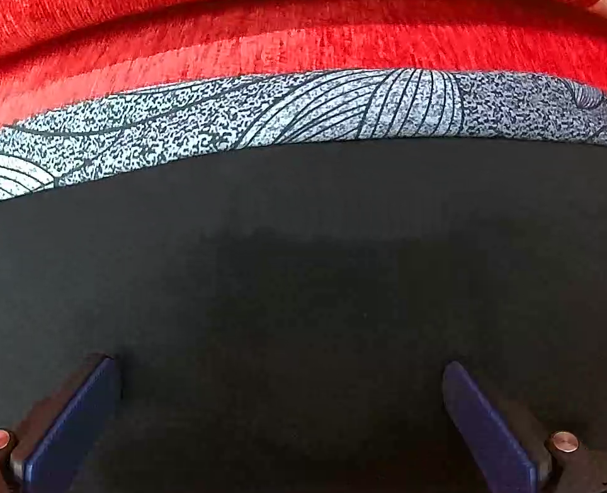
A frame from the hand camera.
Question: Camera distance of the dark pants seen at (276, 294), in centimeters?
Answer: 12.3

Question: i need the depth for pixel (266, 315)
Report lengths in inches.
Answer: 4.7

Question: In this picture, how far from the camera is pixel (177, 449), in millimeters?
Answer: 107

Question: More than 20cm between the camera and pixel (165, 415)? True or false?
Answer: False

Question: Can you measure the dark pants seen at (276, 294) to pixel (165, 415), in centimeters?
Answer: 5.4

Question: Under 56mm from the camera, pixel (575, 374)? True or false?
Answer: False

